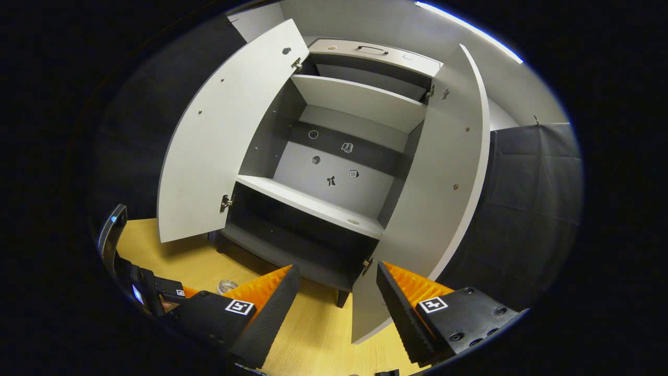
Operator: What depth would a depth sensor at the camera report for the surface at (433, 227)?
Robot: around 196 mm
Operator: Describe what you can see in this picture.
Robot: A white and dark grey cabinet stands with both doors wide open, showing its shelves and a few small marks or items on the back panel, while two orange and black gripper fingers reach in from the bottom of the view.
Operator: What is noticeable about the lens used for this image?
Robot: Strong fisheye distortion with dark edges
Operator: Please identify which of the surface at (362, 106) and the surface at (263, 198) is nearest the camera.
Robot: the surface at (362, 106)
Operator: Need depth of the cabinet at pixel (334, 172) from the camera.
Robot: around 670 mm
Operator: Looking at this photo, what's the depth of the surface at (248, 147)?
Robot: around 444 mm
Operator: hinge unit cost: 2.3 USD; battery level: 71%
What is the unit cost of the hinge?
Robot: 2.3 USD
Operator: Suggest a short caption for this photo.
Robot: Robot gripper facing an open cabinet
